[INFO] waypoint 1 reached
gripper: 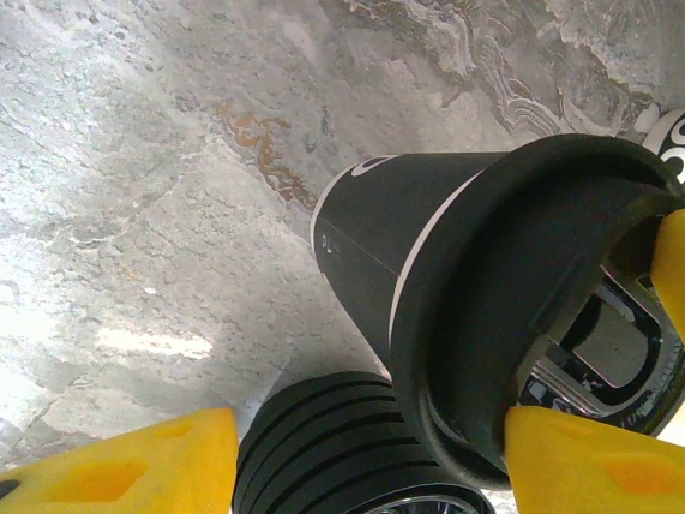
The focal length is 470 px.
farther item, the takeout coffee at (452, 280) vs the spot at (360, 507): spot at (360, 507)
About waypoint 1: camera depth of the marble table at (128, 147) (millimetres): 164
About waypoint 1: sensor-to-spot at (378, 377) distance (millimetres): 207
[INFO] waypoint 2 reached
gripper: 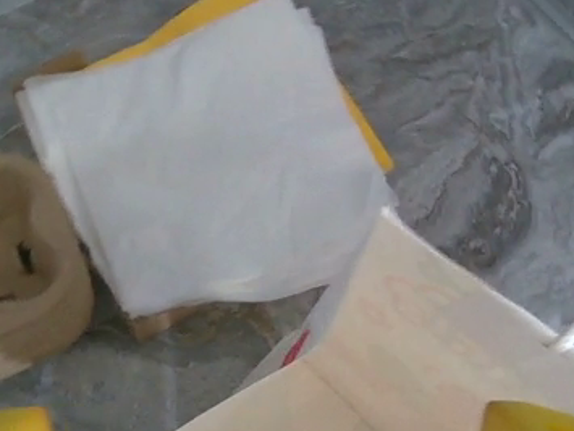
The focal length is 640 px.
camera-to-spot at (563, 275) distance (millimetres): 514
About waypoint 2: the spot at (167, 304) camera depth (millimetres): 400
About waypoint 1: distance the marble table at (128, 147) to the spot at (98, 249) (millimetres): 38
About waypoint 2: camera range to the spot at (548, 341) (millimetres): 215
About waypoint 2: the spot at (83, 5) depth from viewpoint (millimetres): 554
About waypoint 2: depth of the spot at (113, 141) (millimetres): 459
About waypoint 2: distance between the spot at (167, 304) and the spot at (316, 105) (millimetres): 182
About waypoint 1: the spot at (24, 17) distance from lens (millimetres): 144
